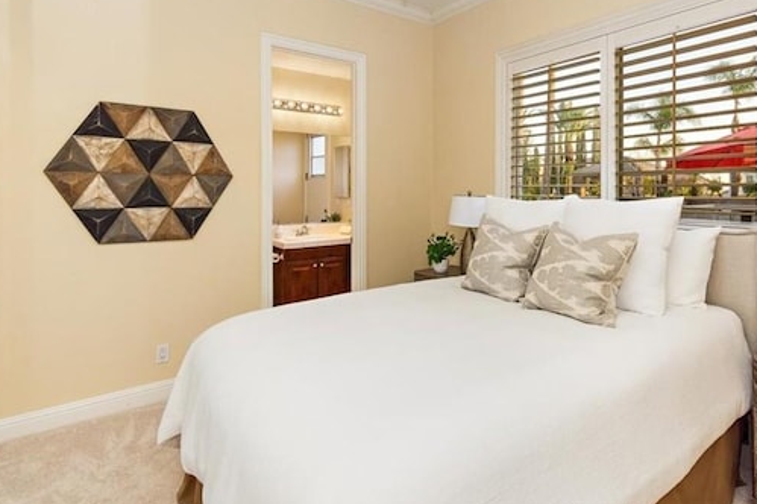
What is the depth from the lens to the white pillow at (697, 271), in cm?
214.1
